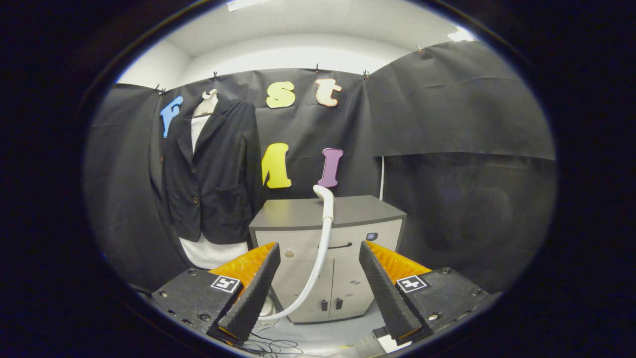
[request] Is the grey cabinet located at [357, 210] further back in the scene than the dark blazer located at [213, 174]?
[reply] yep
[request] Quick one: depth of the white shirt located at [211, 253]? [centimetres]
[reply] About 46.2 cm.
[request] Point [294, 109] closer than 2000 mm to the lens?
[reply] yep
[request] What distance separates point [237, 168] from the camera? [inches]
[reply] About 19.1 in.
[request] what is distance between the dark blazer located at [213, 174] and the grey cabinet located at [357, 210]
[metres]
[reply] That's roughly 0.558 m.
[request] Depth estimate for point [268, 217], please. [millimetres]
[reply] Close to 530 mm.
